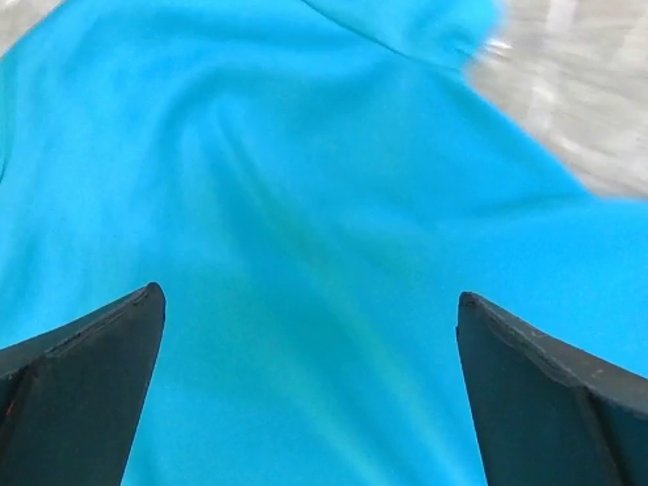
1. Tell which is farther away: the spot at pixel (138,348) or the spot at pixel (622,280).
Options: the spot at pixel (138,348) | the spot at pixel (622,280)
the spot at pixel (622,280)
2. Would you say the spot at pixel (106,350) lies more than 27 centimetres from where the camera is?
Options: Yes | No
No
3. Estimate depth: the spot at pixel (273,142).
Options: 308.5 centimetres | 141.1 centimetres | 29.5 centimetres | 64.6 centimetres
29.5 centimetres
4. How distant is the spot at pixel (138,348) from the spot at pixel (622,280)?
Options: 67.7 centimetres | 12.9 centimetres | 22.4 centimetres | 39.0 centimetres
39.0 centimetres
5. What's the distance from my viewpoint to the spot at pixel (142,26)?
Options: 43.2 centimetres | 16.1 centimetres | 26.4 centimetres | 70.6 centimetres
26.4 centimetres
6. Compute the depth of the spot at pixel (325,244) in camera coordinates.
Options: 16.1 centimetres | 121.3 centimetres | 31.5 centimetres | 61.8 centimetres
31.5 centimetres
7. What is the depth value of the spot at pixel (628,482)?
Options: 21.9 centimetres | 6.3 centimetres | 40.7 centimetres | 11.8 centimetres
6.3 centimetres
